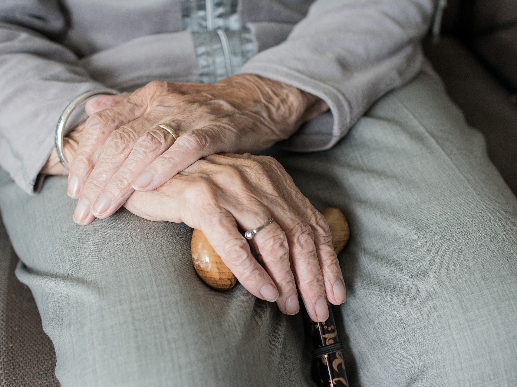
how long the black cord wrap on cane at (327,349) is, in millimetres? I'd guess 22 mm.
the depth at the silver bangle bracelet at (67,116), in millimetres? Somewhere near 391 mm.
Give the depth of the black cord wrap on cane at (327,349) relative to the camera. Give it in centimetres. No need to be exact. I'd estimate 36 cm.
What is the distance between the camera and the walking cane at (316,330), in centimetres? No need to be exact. The walking cane at (316,330) sits about 37 cm away.
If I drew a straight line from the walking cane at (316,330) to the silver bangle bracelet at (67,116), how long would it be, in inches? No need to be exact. Estimated: 10 in.
